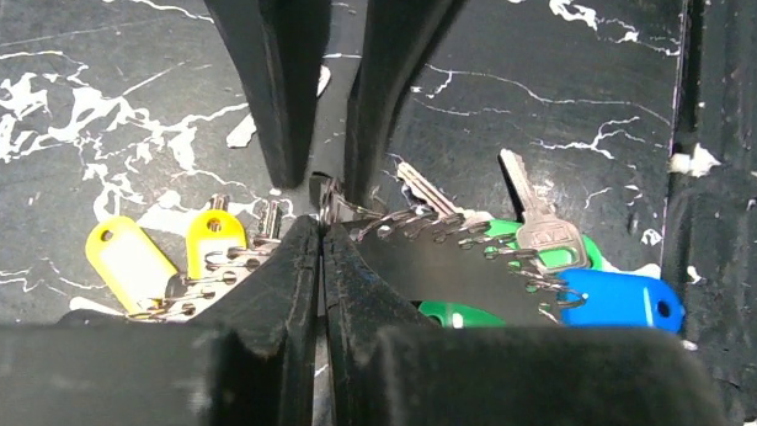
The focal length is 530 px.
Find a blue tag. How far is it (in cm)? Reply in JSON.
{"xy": [630, 299], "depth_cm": 17.7}
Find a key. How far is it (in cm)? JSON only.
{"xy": [547, 234], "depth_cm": 18.9}
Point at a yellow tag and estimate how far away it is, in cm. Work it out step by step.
Location: (129, 262)
Edges: (104, 281), (152, 242)
Apparent span = sqrt((152 - 104)^2 + (281 - 242)^2) = 62 px
Actual span ≈ 2.2 cm
Distance = focal length * actual span / apparent span = 530 * 2.2 / 62 = 18.8 cm
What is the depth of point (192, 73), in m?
0.238
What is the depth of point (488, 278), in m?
0.156
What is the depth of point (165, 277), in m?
0.197
